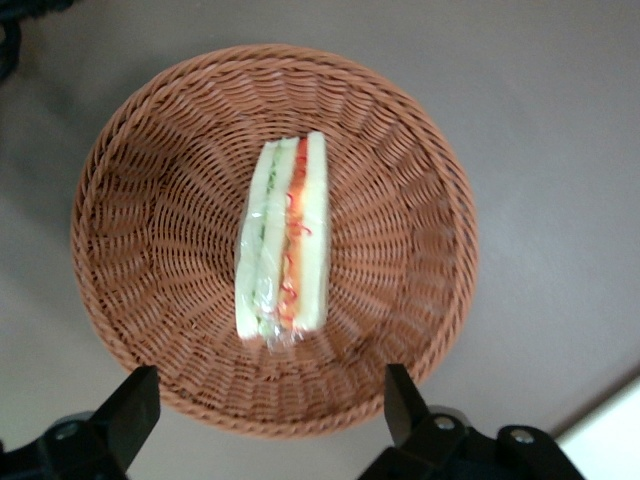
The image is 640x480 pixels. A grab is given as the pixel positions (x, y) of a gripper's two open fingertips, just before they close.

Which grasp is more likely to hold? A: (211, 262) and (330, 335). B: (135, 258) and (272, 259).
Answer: A

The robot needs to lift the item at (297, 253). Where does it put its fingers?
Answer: [[211, 265], [349, 259]]

